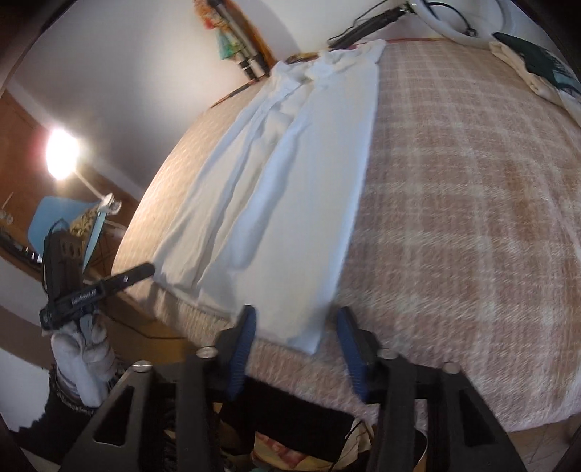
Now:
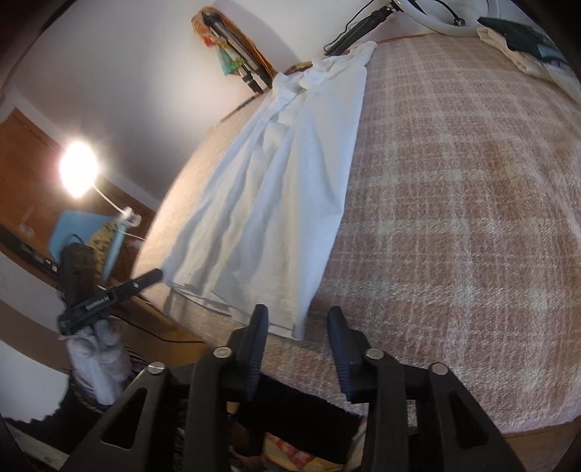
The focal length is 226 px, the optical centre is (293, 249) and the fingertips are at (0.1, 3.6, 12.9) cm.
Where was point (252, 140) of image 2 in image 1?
[252, 129]
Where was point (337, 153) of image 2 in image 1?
[352, 152]
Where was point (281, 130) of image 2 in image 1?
[285, 121]
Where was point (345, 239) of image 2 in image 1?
[369, 248]
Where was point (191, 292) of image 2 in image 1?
[183, 292]
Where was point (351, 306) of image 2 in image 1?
[380, 320]
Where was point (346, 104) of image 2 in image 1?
[361, 101]
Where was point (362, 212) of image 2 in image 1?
[387, 219]
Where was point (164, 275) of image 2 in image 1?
[155, 270]
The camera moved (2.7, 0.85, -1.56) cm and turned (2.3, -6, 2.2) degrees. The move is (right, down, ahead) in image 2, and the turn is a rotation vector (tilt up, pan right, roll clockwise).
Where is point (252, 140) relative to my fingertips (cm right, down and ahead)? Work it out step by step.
In image 1: (252, 129)
Lens distortion: noticeable, but triangulation still works here
Corrected for the turn = (252, 129) rotated by (-2.3, 6, -2.2) degrees = (272, 143)
Parallax in x = 272 − 252 = 20 px
Pixels from centre = 272 − 293 = -21 px
Depth = (focal length × move right − pixels from centre × move ahead) ÷ parallax = (226 × 2.7 − (-21) × (-1.56)) ÷ 20 = (610.2 − 32.76) ÷ 20 = 577.44 ÷ 20 = 28.9 cm
Right of the camera ≈ -5.8 cm
Down from the camera ≈ -15.4 cm
From the fingertips = (right, down, depth) − fingertips = (-5.8, -15.4, 28.9) − (0.1, 3.6, 12.9) = (-5.9, -19.0, 16.0) cm
Between the fingers? no
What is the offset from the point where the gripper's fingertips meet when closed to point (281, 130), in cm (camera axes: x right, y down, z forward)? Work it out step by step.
In image 1: (285, 121)
Lens distortion: noticeable, but triangulation still works here
Corrected for the turn = (285, 121) rotated by (-2.3, 6, -2.2) degrees = (304, 133)
Parallax in x = 304 − 281 = 23 px
Pixels from centre = 304 − 293 = 11 px
Depth = (focal length × move right − pixels from centre × move ahead) ÷ parallax = (226 × 2.7 − 11 × (-1.56)) ÷ 23 = (610.2 − (-17.16)) ÷ 23 = 627.36 ÷ 23 = 27.3 cm
Right of the camera ≈ -1.6 cm
Down from the camera ≈ -15.9 cm
From the fingertips = (right, down, depth) − fingertips = (-1.6, -15.9, 27.3) − (0.1, 3.6, 12.9) = (-1.7, -19.5, 14.4) cm
Between the fingers? no
